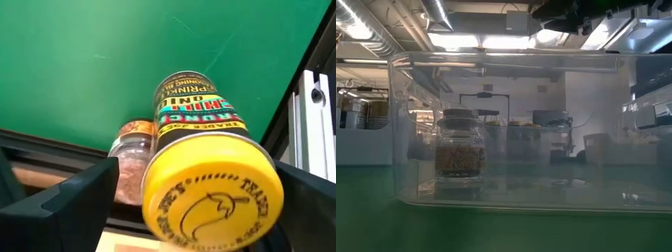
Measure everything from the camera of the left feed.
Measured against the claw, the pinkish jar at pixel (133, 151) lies left.
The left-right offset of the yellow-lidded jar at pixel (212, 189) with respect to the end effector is 0.7 centimetres to the right.
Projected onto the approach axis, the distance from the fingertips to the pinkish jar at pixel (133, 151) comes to 3.1 centimetres.
